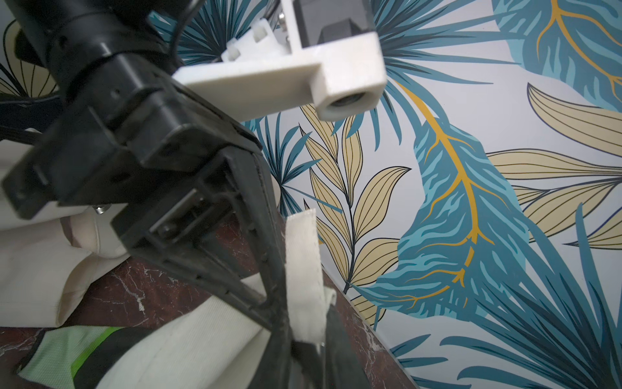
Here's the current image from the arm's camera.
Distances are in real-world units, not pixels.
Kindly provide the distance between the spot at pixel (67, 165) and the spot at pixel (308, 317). Roughly 9.3 centimetres
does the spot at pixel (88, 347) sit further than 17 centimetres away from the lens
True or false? True
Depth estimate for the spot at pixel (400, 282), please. Roughly 54.5 centimetres
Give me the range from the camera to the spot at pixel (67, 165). Roughly 6.9 centimetres
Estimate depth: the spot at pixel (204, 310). Roughly 10.6 centimetres
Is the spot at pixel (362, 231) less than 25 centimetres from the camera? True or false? False
